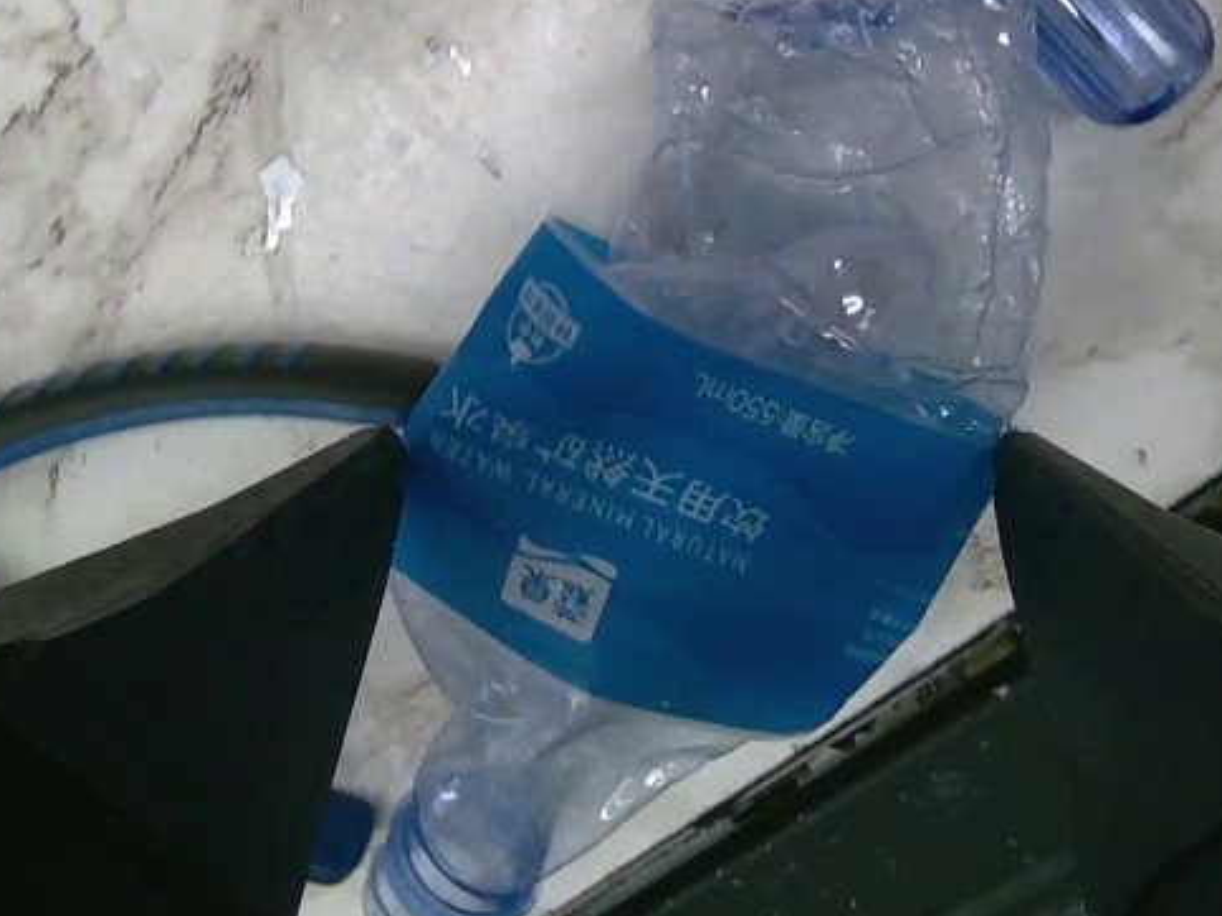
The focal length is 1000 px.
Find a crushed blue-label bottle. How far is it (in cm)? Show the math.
Location: (709, 537)
Opposite edges: (435, 381), (907, 636)
Apparent size = √((907 − 435)² + (636 − 381)²) = 536 px
Real size ≈ 7.9 cm
Distance from the camera = focal length × real size / apparent size = 1000 × 7.9 / 536 = 14.7 cm
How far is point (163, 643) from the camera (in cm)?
8.6
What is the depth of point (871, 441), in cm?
13.8
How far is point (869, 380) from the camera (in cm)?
13.9
